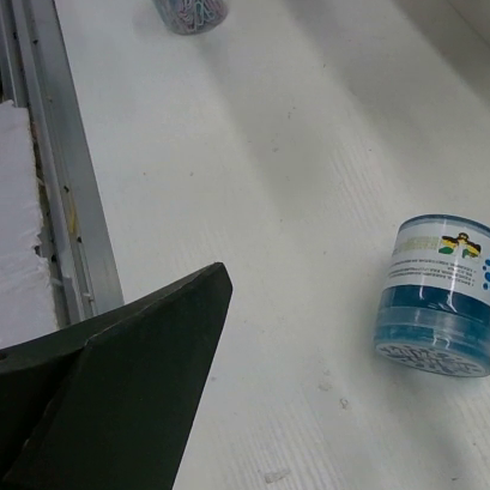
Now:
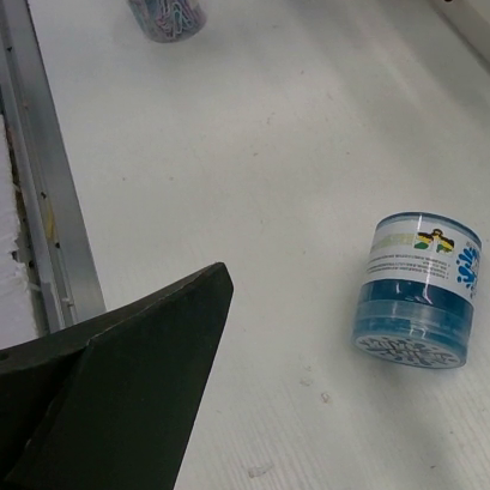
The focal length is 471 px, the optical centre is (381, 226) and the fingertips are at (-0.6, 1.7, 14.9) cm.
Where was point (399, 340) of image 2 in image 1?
[421, 349]
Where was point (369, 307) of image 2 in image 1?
[390, 313]
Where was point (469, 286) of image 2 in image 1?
out of view
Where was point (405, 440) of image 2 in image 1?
[426, 450]
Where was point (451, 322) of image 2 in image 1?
[476, 332]
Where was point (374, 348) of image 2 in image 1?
[395, 354]
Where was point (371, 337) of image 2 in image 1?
[392, 344]
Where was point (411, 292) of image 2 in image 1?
[434, 299]
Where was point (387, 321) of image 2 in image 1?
[409, 329]
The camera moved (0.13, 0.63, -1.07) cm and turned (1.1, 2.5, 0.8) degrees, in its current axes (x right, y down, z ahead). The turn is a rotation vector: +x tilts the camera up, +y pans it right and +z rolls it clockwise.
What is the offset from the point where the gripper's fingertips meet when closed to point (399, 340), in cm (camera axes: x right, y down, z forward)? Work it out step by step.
Same point in image 1: (421, 349)
Lens distortion: small
Without the rotation = (421, 349) rotated by (-1.1, -2.5, -0.8) degrees = (402, 358)
Parallax in y = 358 - 340 = 18 px
Pixels from centre = 358 - 226 = 132 px
Depth = (focal length * move down - pixels from centre * move ahead) / parallax = (471 * 0.63 - 132 * (-1.07)) / 18 = (296.73 - (-141.24)) / 18 = 437.97 / 18 = 24.3 cm
Right of the camera = (x - centre x) * depth / focal length = (399 - 381) * 24.3 / 471 = 0.9 cm
Down from the camera = (y - centre y) * depth / focal length = (340 - 226) * 24.3 / 471 = 5.9 cm
Offset = (right, down, depth) - fingertips = (0.9, 5.9, 24.3) - (-0.6, 1.7, 14.9) = (1.5, 4.2, 9.4) cm
Between the fingers? no
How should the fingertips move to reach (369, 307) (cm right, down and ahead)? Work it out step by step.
Same point in image 1: (390, 313)
Lens distortion: small, but the point shifts too little to triangulate reliably
Estimated depth: about 24.6 cm
Right of the camera = (x - centre x) * depth / focal length = (369 - 381) * 24.6 / 471 = -0.6 cm
Down from the camera = (y - centre y) * depth / focal length = (307 - 226) * 24.6 / 471 = 4.2 cm
Offset = (right, down, depth) - fingertips = (-0.6, 4.2, 24.6) - (-0.6, 1.7, 14.9) = (0.0, 2.5, 9.7) cm
Between the fingers? no
